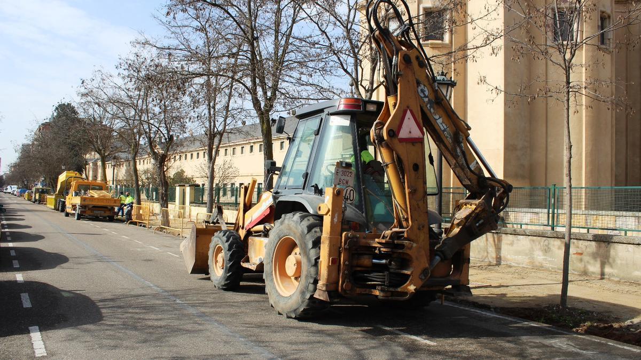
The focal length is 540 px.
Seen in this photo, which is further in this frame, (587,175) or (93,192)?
(93,192)

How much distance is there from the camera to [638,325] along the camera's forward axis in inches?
291

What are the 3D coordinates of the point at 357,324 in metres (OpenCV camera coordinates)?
(0.47, 1.87, 6.97)

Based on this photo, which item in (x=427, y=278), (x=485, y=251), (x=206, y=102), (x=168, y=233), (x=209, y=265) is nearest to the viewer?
(x=427, y=278)

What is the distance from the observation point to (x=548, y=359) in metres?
5.68

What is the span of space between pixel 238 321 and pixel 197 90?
406 inches

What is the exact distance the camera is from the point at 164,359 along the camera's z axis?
5.25 meters

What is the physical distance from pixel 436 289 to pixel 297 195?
2242mm

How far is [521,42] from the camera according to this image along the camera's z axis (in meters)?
9.40

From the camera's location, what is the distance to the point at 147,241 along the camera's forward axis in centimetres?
1898

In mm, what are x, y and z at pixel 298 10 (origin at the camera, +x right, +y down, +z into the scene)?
(-645, -4930, 15742)

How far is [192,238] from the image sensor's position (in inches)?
409

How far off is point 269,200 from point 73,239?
12.6 metres

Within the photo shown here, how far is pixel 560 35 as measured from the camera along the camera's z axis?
8.84m

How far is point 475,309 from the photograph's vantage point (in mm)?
8656

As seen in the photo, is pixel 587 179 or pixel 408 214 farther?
pixel 587 179

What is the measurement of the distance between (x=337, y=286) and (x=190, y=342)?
1.74m

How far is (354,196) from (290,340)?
189 cm

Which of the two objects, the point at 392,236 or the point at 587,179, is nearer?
the point at 392,236

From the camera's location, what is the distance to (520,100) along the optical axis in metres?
19.4

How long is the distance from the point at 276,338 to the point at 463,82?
16.9 m

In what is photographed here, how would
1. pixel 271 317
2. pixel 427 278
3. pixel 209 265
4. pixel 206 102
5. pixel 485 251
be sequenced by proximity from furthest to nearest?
1. pixel 206 102
2. pixel 485 251
3. pixel 209 265
4. pixel 271 317
5. pixel 427 278

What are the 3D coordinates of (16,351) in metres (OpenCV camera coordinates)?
(-3.11, 1.75, 5.52)
